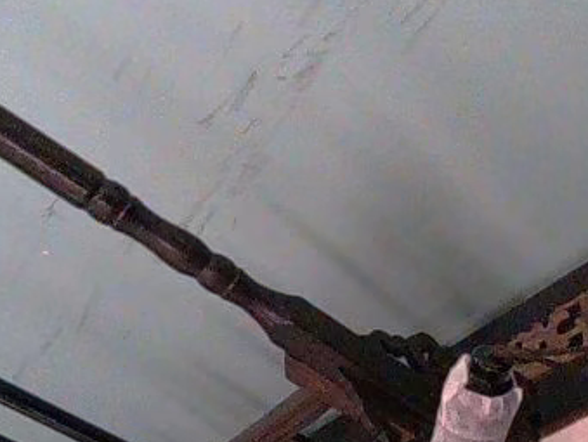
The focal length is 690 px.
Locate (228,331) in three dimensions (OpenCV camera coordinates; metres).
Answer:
(-0.040, 0.069, 0.427)

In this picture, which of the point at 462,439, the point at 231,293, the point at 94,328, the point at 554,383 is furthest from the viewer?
the point at 94,328

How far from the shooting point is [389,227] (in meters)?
0.351

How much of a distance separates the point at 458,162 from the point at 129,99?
155mm

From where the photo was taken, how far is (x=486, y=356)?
0.142m

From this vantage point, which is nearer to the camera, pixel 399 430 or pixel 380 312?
pixel 399 430

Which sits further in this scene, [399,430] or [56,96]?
[56,96]

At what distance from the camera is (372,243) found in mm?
360

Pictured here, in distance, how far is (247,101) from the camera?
31.9cm

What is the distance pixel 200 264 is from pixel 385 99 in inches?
4.98

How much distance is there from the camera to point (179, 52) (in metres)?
0.310

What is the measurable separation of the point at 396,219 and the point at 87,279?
0.629ft

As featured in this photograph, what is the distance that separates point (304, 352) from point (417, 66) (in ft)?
0.440

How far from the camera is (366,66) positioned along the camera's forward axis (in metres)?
0.298

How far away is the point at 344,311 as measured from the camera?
397 mm

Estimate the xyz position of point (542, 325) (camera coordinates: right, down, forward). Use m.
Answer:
(0.123, 0.051, 0.325)

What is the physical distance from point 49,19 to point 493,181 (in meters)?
0.209

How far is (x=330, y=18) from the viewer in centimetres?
28.7

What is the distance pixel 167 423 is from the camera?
0.508 m

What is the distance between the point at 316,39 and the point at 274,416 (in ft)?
0.516

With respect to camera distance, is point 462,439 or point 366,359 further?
point 366,359

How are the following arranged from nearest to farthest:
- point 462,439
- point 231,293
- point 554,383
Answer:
point 462,439
point 231,293
point 554,383

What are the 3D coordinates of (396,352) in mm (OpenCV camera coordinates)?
(41, 52, 265)
